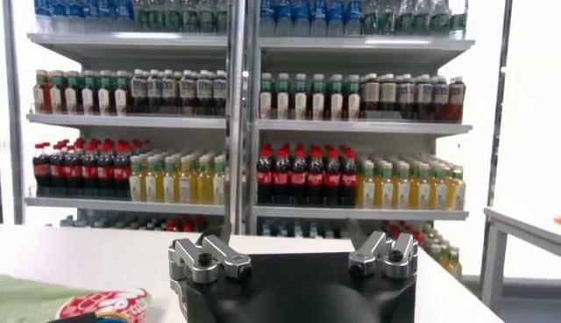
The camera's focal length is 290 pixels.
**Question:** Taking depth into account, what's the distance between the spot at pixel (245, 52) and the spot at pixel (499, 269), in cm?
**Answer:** They're about 120.7 cm apart.

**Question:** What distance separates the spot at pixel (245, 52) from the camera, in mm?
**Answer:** It's roughly 1081 mm from the lens.

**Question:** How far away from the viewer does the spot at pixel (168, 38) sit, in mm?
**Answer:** Looks like 1215 mm.

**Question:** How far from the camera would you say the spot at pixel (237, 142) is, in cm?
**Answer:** Roughly 109.3 cm from the viewpoint.

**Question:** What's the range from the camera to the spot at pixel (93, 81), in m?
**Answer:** It's 1.250 m away.

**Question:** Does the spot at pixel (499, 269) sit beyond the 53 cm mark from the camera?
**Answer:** Yes

